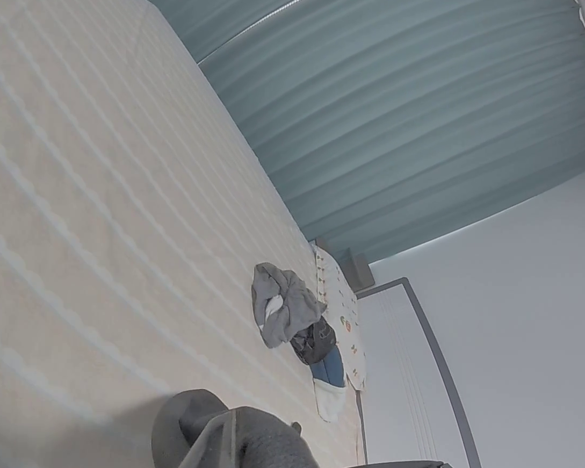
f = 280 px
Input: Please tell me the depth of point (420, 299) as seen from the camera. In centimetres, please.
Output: The depth is 155.4 centimetres.
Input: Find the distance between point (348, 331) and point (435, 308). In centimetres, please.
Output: Somewhere around 64.2 centimetres.
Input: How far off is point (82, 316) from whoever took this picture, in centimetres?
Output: Somewhere near 24.0 centimetres.
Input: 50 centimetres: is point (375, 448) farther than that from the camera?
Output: Yes.
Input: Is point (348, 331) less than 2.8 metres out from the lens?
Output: Yes.
